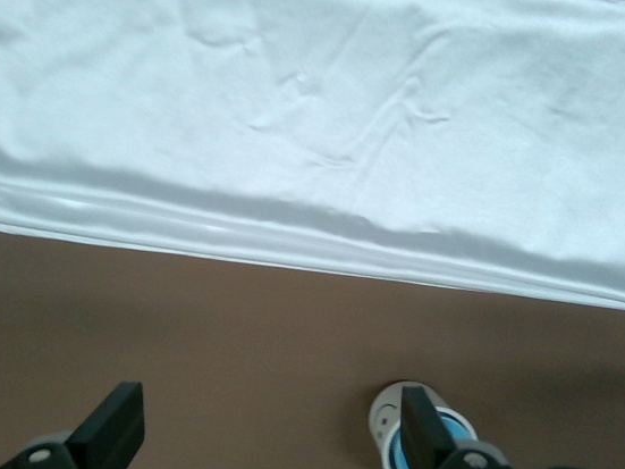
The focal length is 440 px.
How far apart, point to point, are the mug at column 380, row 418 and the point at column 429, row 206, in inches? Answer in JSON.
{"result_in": 9.3}
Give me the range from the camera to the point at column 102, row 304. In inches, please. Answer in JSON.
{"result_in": 18.6}
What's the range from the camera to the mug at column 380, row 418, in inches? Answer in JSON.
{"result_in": 18.2}
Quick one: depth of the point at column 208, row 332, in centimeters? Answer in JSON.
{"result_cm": 48.3}
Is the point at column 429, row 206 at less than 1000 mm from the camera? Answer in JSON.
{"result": true}
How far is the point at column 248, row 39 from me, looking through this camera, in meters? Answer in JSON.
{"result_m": 0.480}
